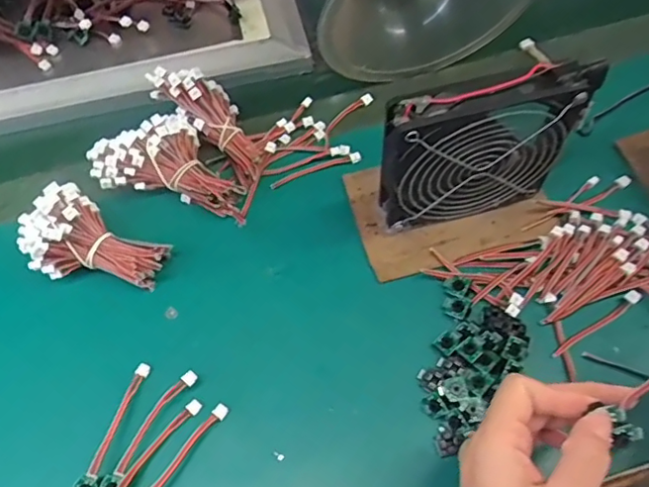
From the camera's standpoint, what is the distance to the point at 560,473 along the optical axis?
26.2 centimetres

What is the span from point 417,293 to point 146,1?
386mm

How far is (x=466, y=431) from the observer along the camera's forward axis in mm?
361

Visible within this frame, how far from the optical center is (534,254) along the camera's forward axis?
421 mm

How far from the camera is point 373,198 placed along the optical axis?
45.4 centimetres

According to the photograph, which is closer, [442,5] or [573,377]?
[573,377]

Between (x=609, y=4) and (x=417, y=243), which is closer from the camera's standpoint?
(x=417, y=243)

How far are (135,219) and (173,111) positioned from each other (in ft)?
0.318

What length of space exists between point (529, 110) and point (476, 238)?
0.378 feet

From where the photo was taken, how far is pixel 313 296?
1.395 ft

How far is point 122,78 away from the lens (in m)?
0.494

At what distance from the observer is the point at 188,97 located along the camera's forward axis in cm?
45.7

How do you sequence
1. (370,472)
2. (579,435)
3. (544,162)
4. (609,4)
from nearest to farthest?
1. (579,435)
2. (370,472)
3. (544,162)
4. (609,4)

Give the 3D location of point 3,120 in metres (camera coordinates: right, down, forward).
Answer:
(-0.279, -0.107, 0.506)

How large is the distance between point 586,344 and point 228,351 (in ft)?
0.797

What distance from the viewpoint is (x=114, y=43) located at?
559mm

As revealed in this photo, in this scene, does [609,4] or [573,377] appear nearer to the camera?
[573,377]

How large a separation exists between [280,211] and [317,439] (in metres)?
0.173

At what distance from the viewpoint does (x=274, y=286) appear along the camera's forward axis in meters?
0.428

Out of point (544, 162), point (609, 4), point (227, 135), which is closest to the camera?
point (544, 162)

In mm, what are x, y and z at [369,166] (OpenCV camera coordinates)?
(37, -63, 475)

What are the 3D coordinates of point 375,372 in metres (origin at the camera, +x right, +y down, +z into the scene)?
(0.035, 0.087, 0.394)

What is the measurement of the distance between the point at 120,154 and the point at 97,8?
0.693ft
